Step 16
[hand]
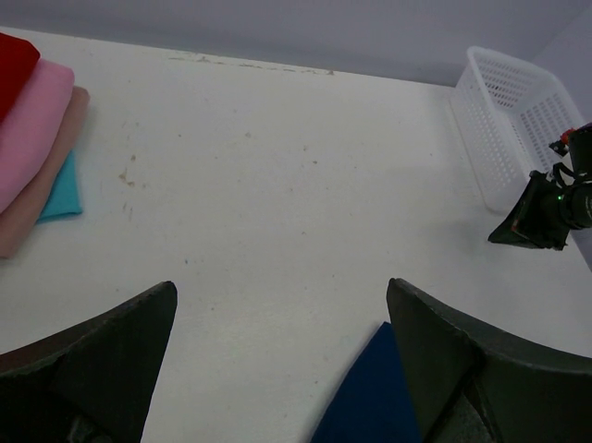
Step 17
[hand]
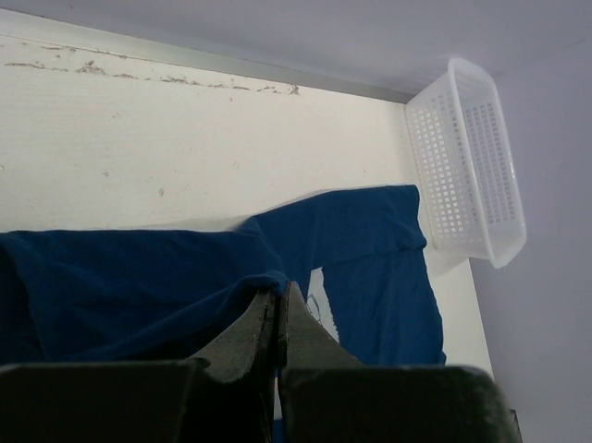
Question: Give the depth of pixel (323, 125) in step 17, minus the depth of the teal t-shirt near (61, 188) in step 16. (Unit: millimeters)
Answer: 86

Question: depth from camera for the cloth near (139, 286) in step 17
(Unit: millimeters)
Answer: 261

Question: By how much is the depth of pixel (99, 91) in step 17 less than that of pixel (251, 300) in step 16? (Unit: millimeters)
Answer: 151

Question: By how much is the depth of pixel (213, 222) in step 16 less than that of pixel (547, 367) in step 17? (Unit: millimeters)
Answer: 307

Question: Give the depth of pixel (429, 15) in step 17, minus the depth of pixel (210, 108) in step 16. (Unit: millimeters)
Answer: -117

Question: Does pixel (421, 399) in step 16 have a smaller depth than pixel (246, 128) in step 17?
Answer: Yes.

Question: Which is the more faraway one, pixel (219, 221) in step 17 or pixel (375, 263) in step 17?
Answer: pixel (375, 263) in step 17

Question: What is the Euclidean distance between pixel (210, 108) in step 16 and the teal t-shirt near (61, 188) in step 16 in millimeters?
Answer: 231

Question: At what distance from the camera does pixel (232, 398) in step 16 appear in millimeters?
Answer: 373

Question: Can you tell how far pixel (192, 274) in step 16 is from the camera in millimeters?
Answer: 414

